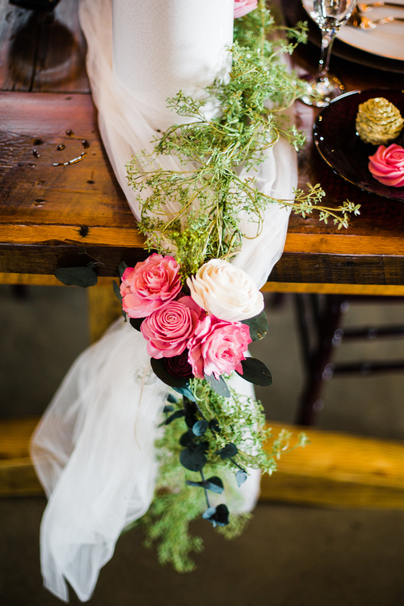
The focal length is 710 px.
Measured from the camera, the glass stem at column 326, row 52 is 0.96 m away.
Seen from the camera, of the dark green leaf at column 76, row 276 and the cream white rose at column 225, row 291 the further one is the dark green leaf.
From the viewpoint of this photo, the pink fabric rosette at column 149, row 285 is 0.70 m away.
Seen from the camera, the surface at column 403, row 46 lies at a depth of 1.02 m.
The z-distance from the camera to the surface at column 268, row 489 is 1.32 m.
